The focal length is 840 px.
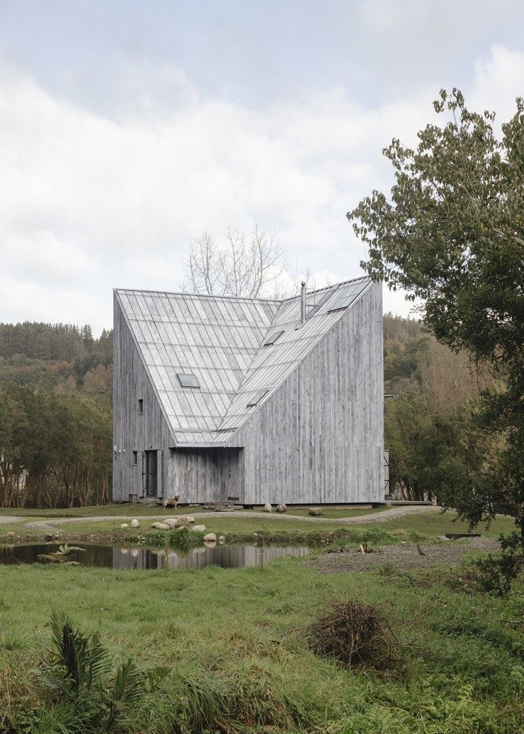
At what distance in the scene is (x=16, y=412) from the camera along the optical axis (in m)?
42.2

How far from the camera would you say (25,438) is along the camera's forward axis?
4291 cm

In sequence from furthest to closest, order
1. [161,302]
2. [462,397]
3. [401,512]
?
[462,397]
[161,302]
[401,512]

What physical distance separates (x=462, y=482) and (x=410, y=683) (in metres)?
4.21

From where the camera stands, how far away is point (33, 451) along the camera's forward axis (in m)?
42.7

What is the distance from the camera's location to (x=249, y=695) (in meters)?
6.97

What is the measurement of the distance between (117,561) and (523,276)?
12.1 m

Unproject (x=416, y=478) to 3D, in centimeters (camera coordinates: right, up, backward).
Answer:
(780, -562, -4238)

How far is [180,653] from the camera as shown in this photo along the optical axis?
26.3 feet

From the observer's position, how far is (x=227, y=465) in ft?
116

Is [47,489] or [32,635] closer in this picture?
[32,635]

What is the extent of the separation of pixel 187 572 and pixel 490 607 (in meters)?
6.64

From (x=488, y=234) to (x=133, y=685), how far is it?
684 cm

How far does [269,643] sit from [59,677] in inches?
97.1

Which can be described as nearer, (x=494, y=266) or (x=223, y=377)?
(x=494, y=266)

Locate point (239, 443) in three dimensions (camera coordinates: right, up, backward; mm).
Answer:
(-915, -3090, -34094)

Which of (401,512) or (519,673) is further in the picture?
(401,512)

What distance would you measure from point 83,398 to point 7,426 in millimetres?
14415

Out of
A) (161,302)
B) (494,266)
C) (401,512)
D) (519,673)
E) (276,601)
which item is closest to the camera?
(519,673)

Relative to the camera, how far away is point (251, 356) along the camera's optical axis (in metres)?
40.7

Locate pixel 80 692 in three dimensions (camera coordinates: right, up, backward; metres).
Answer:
(-1.43, -2.57, -6.66)

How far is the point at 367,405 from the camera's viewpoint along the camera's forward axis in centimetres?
3703

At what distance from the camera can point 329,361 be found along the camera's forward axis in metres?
36.3
